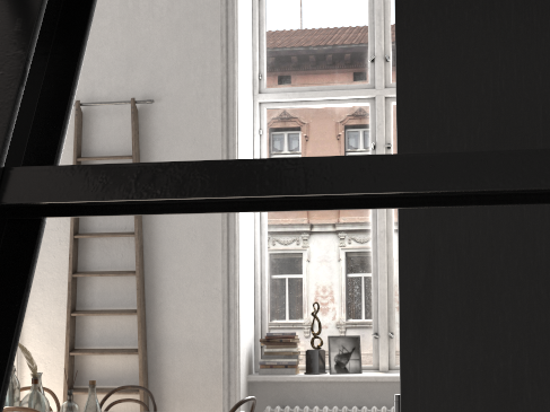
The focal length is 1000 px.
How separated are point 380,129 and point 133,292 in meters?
2.01

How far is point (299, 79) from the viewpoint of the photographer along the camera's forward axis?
711cm

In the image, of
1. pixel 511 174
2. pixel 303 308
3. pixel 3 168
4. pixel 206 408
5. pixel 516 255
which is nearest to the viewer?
pixel 511 174

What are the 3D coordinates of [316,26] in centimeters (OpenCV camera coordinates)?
(30, -126, 713)

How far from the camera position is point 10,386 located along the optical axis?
18.1ft

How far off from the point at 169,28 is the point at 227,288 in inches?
70.1

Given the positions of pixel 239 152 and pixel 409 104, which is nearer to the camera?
pixel 409 104

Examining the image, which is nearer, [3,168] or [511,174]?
[511,174]

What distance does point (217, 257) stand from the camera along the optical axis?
6.55 m

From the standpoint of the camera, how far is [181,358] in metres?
6.51

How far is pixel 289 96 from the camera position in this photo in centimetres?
706

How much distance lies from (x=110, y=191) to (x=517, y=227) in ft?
2.21

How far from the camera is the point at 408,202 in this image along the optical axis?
632 millimetres

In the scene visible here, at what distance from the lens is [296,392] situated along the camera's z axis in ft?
21.7

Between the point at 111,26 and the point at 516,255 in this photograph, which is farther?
the point at 111,26

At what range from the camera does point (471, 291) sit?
116 cm

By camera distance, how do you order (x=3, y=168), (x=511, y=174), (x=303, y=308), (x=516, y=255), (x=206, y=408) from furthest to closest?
(x=303, y=308) > (x=206, y=408) > (x=516, y=255) > (x=3, y=168) > (x=511, y=174)

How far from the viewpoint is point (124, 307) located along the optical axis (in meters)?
6.62

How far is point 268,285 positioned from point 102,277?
45.1 inches

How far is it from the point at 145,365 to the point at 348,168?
6.07 m

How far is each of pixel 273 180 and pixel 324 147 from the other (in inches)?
254

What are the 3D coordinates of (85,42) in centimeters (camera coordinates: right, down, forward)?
(-14, -12, 77)

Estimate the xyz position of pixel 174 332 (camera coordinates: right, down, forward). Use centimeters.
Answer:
(-66, 83, 654)
